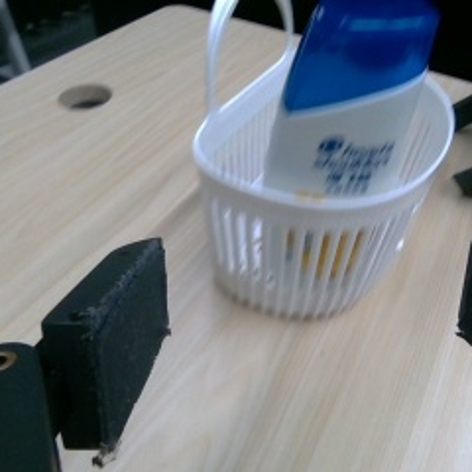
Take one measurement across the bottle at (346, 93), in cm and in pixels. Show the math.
True size ≈ 5.1 cm
Edges: (287, 78), (413, 110)
Apparent size = √((413 − 287)² + (110 − 78)²) = 130 px
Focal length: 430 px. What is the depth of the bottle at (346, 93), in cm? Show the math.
Distance = focal length × true size ÷ apparent size = 430 × 5.1 ÷ 130 = 16.9 cm
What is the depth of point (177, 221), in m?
0.306
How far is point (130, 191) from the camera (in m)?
0.323
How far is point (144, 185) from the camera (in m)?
0.329
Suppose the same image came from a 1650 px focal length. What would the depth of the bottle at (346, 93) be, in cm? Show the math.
Distance = focal length × true size ÷ apparent size = 1650 × 5.1 ÷ 130 = 64.7 cm
